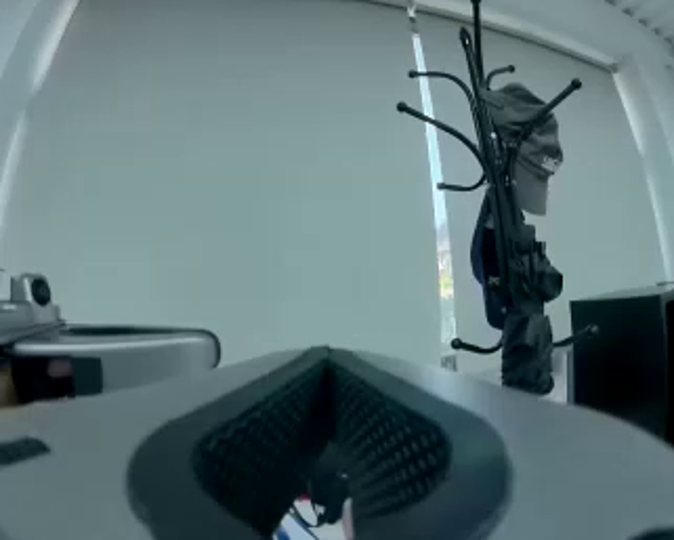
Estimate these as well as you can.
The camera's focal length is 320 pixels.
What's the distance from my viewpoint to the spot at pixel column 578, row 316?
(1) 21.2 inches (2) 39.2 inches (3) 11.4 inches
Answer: 2
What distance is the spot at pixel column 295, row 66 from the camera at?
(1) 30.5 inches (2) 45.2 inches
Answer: 2
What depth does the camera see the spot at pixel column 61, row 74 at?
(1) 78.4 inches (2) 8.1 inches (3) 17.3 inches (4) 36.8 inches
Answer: 4
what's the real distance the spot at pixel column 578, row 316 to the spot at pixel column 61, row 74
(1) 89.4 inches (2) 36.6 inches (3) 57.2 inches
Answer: 1
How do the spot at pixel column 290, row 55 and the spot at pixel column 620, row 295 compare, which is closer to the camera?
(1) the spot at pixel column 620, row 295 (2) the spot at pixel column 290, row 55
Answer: 1
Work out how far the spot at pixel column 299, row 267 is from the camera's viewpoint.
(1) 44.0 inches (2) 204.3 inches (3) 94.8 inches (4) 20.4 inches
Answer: 1
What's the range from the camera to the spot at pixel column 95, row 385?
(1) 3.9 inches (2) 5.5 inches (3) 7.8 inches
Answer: 2
